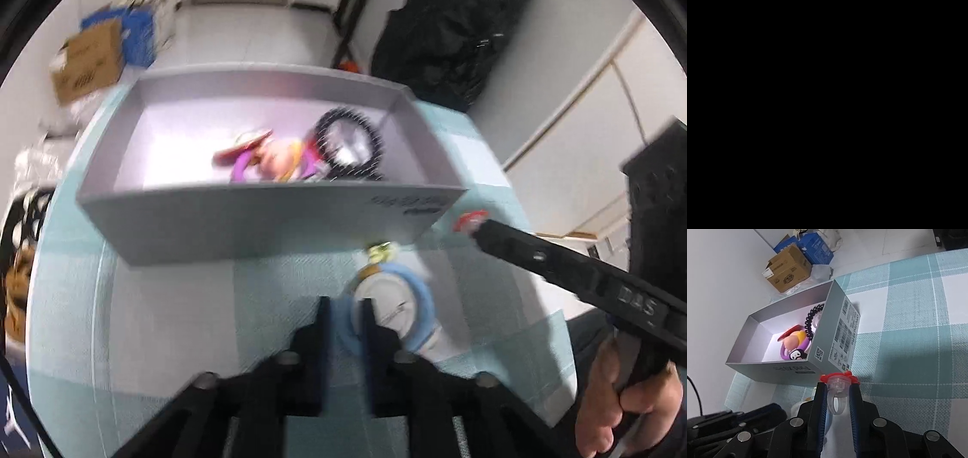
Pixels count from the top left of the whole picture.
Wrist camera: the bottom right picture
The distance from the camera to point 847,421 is 15.0 centimetres.
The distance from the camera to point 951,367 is 11.7 centimetres.
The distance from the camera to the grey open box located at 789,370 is 16.2 centimetres.
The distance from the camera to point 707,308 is 82.7 centimetres.
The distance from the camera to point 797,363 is 14.0 centimetres.
